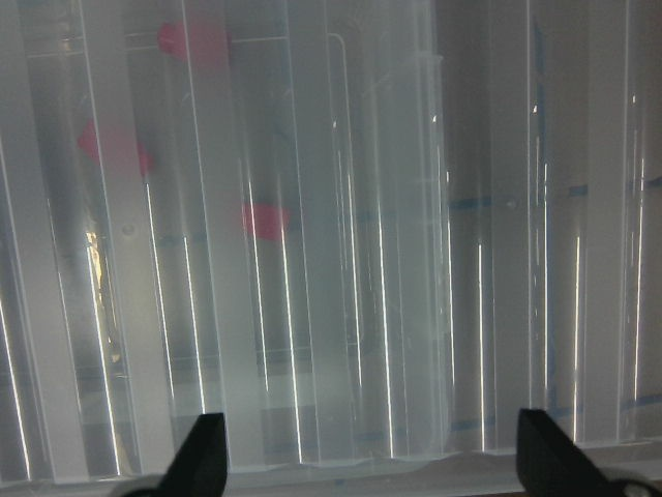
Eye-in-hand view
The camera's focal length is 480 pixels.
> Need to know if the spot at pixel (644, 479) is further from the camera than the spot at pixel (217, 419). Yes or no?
yes
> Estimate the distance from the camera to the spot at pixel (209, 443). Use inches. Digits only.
5.0
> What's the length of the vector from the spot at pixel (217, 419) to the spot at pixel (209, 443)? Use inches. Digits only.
0.4
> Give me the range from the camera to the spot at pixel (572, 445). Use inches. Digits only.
4.8
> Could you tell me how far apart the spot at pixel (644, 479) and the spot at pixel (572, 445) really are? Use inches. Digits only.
13.8
